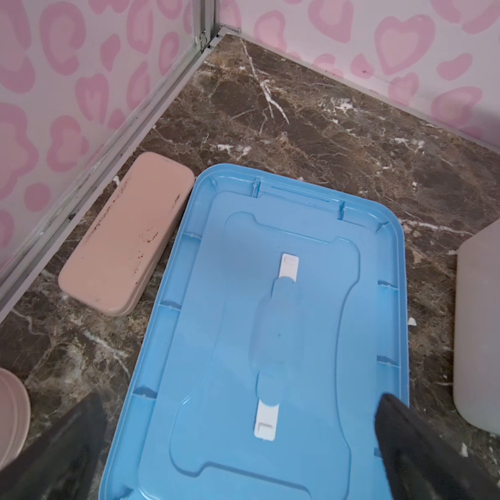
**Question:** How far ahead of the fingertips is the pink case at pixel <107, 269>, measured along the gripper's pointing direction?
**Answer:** 16.5 cm

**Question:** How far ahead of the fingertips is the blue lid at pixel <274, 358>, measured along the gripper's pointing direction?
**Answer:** 13.5 cm

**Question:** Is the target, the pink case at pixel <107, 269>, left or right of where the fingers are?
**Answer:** left

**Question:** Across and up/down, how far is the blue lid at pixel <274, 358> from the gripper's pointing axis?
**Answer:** right: 3.8 cm, then down: 12.0 cm

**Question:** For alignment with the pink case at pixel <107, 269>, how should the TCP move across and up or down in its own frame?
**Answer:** left: 11.7 cm, then down: 4.5 cm

